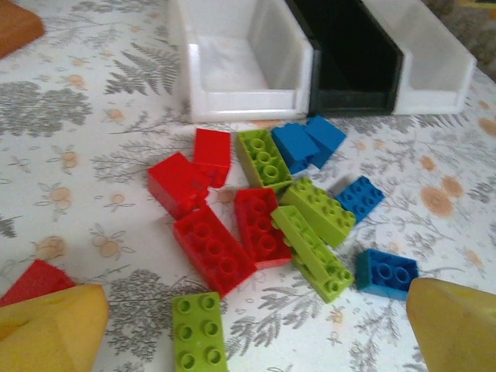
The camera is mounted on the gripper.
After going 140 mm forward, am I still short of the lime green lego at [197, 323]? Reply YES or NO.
NO.

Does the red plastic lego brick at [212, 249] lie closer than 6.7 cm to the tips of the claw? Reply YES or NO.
NO.

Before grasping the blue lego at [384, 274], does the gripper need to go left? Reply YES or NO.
NO.

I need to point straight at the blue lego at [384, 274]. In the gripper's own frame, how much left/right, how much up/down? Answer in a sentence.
The in-plane displacement from the gripper axis to the blue lego at [384, 274] amounts to 11.1 cm right and 10.6 cm down.

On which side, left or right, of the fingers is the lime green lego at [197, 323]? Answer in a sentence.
In this image, the lime green lego at [197, 323] sits on the gripper's left.

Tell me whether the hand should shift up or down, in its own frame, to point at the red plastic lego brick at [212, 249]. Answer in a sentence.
In the gripper's own frame, pointing straight at the red plastic lego brick at [212, 249] requires the gripper to move down.

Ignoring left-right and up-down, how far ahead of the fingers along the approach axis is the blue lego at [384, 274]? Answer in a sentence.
The forward distance from the fingertips along the approach axis to the blue lego at [384, 274] is 12.6 cm.

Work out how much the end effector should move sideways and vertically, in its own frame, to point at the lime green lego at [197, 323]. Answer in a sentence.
To center the lime green lego at [197, 323] on the tool axis, the gripper moves 3.6 cm left and 9.2 cm down.

